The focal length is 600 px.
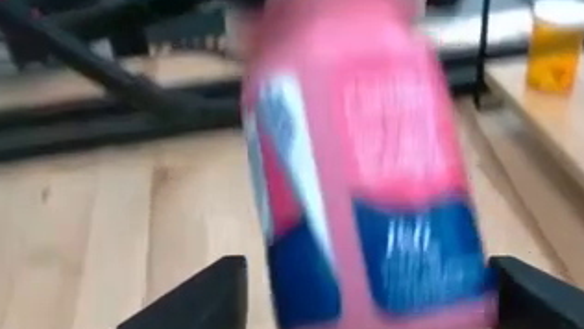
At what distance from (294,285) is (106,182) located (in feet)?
1.500

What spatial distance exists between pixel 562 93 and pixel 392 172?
45.7cm

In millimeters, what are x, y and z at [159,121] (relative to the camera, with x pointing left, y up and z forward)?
(121, 40, 559)

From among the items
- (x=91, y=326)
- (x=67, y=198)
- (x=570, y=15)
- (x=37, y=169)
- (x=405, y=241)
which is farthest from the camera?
(x=37, y=169)

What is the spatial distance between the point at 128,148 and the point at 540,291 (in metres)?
0.508

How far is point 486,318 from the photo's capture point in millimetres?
92

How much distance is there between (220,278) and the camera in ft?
0.311

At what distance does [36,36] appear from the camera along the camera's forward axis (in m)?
0.493

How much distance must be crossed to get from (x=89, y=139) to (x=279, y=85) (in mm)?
495

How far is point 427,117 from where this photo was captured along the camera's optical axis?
0.316ft

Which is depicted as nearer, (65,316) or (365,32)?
(365,32)

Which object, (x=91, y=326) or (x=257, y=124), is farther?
(x=91, y=326)

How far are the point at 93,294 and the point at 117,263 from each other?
0.099 ft

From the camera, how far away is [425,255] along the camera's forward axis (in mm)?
89

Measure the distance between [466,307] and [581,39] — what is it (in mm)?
447

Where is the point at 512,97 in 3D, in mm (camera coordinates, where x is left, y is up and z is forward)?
(-185, 56, 494)

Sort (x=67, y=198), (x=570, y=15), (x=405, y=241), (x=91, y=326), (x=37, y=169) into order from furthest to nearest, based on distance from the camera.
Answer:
(x=37, y=169), (x=67, y=198), (x=570, y=15), (x=91, y=326), (x=405, y=241)

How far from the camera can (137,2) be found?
2.323 ft

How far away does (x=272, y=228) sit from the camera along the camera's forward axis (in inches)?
3.80

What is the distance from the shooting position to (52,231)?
0.471 metres

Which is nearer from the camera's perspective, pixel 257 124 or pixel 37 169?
pixel 257 124

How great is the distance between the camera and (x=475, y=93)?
0.584 m

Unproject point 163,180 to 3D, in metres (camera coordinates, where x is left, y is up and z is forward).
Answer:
(0.108, -0.014, 0.513)
